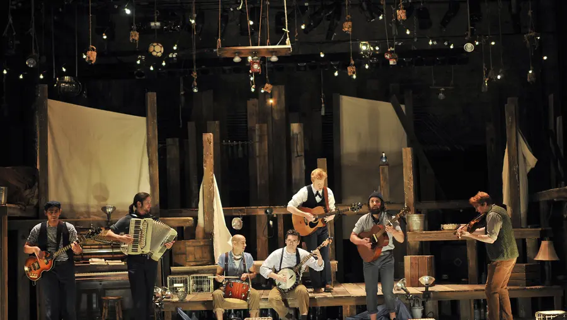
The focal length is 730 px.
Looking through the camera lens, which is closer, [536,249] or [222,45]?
[536,249]

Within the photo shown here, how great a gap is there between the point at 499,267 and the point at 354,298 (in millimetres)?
2217

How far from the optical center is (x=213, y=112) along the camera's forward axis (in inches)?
564

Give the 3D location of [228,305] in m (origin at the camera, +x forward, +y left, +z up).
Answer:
(10.39, 0.78, -2.07)

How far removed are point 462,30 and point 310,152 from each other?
150 inches

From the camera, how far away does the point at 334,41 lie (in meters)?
14.3

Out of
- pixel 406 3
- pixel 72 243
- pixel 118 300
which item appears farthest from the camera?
pixel 406 3

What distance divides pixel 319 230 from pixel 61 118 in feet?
16.1

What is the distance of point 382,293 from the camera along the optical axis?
36.0 ft

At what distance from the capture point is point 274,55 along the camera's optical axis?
8.91 metres

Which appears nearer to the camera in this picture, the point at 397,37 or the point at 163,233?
the point at 163,233

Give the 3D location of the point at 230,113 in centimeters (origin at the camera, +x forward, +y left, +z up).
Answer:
(1459, 105, 93)

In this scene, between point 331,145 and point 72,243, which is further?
point 331,145

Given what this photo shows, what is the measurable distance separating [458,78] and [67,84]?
24.4ft

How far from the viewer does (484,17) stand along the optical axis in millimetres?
14312

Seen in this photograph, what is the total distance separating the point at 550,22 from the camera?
1356 cm

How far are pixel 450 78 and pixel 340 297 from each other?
5.69 meters

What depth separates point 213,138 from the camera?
13.4 meters

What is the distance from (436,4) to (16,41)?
7.97 meters

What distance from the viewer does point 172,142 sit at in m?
13.9

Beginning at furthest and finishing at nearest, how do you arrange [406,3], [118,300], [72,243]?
[406,3] > [118,300] > [72,243]

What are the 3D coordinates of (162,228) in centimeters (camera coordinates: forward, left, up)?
(965, 159, -90)

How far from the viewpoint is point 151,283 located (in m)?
9.57
